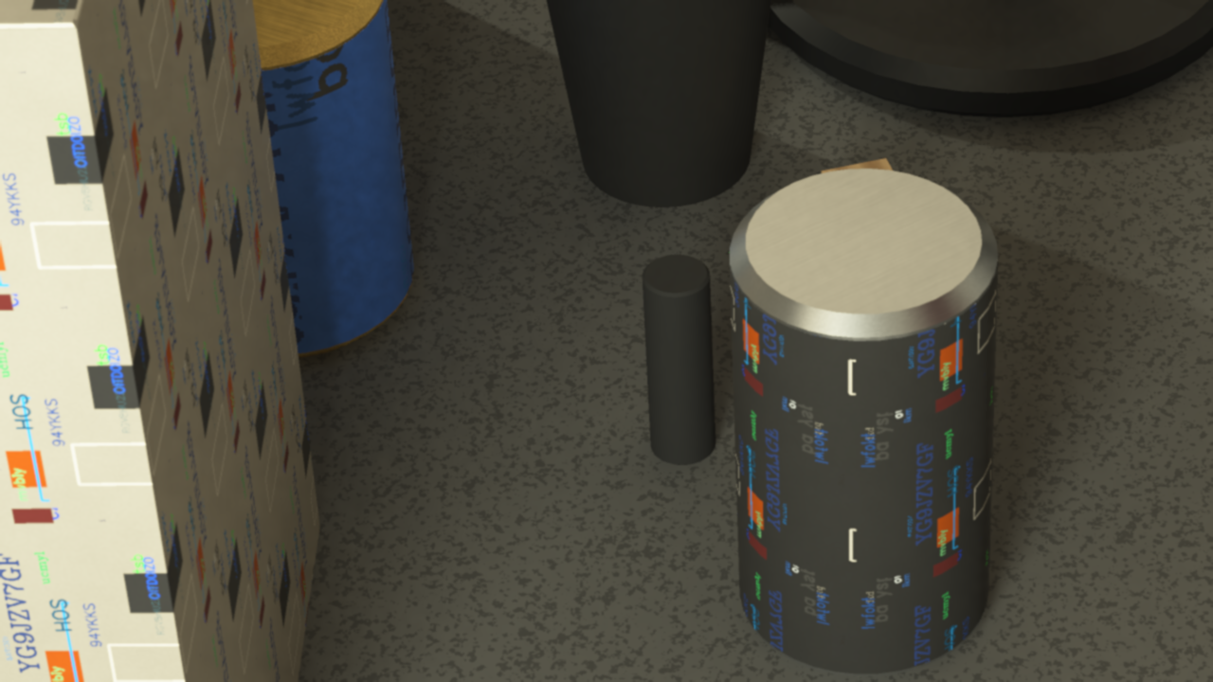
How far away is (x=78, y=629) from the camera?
2.590 feet

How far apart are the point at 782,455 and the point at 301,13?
0.652ft

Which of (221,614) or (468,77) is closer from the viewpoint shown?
(221,614)

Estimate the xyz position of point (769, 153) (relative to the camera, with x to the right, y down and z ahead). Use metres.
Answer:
(0.050, -0.058, 1.140)

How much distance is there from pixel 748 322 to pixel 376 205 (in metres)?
0.183

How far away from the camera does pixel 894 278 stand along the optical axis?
35.25 inches

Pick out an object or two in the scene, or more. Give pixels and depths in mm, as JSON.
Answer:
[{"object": "can", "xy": [863, 419], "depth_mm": 901}]

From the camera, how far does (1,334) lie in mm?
738

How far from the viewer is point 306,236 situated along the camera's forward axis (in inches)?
41.02

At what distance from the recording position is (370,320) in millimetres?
1073

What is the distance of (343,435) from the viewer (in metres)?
1.046

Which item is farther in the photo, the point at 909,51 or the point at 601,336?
the point at 909,51

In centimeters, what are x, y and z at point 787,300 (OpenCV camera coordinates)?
(4.4, -1.0, 89.1)

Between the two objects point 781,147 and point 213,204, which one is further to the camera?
point 781,147

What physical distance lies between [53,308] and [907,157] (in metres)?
0.453

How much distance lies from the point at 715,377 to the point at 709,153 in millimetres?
84

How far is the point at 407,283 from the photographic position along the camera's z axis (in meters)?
1.087

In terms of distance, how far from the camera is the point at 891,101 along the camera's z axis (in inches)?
45.58
